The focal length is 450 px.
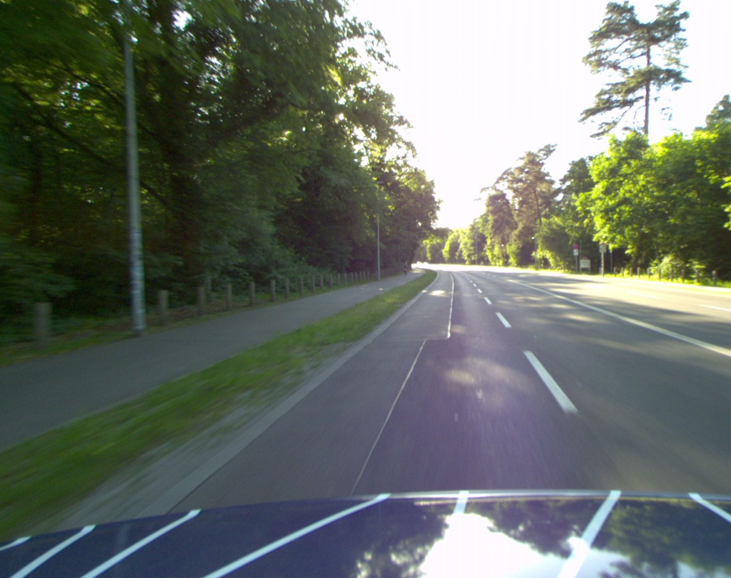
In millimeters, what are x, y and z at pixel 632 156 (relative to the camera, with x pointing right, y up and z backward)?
(19621, 9730, -29156)

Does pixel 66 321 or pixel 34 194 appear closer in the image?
pixel 66 321

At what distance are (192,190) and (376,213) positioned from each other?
2005 cm

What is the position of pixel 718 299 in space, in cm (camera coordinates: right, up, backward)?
(1289, -44, -1403)

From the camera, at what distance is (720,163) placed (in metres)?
23.4

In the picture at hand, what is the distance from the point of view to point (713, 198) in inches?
940

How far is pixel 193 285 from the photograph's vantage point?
56.3ft

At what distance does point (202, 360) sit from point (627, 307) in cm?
1191

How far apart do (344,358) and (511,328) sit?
14.7ft

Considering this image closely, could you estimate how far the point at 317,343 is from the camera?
9707mm

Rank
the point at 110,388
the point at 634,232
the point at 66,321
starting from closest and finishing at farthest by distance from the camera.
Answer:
the point at 110,388 → the point at 66,321 → the point at 634,232

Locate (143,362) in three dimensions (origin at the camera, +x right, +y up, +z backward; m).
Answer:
(-3.68, -1.26, -8.97)

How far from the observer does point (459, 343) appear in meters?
9.14

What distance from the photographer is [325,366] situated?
7909 mm

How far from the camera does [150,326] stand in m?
12.8

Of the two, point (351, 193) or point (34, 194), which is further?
point (351, 193)

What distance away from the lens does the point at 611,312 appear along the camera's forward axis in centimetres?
1225

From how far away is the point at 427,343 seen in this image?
9.36 meters

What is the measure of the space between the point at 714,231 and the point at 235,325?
2629cm

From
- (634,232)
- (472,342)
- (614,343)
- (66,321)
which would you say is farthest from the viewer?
(634,232)

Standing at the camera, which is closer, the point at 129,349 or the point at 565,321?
the point at 129,349

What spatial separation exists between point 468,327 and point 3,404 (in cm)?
825

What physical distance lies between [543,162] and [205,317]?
58142mm
